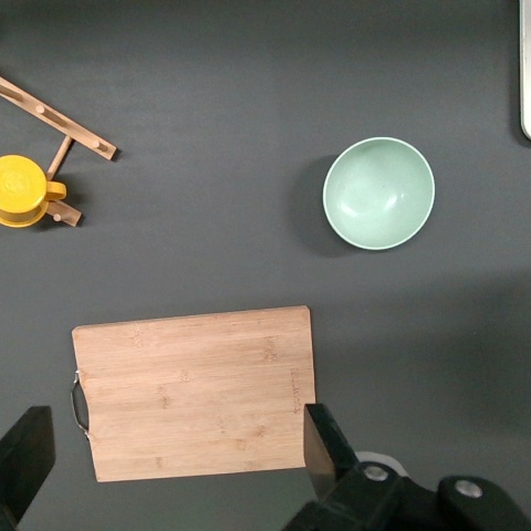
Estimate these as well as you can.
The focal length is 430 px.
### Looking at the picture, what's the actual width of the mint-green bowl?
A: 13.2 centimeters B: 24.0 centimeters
A

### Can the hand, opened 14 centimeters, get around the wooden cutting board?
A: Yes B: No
B

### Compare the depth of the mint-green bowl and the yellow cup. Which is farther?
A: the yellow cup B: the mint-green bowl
B

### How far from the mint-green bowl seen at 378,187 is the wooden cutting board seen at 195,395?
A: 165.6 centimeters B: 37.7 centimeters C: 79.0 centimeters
B

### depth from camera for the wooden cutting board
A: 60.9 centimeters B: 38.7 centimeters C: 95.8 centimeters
A

